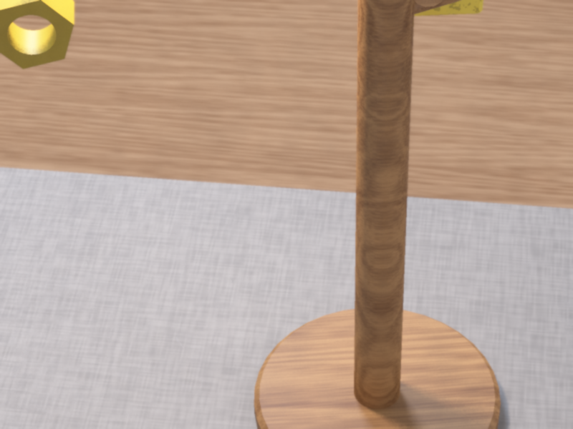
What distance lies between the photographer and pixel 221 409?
0.929 metres

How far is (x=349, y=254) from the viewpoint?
1.015 metres

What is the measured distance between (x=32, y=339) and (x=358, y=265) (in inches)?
8.71

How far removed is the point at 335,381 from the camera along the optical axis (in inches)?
36.37

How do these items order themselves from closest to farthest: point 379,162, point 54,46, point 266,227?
1. point 54,46
2. point 379,162
3. point 266,227

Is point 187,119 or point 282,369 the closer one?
point 282,369

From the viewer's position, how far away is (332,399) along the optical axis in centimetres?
91.5

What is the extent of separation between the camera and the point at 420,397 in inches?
35.99

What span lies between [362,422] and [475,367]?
72 mm

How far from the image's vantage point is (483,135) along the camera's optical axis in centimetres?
232.0

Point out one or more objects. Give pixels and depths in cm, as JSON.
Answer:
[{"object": "nut", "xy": [38, 41], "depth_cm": 73.7}]

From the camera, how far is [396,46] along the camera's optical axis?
0.748 metres

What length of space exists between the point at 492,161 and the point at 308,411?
4.619ft

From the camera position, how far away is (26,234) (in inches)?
40.71

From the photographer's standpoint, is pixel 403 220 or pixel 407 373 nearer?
pixel 403 220

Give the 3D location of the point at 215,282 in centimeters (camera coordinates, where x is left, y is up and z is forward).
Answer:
(4.1, -4.0, 100.1)

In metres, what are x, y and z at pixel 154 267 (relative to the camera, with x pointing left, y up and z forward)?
(0.077, -0.031, 1.011)

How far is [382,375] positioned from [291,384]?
5.7cm
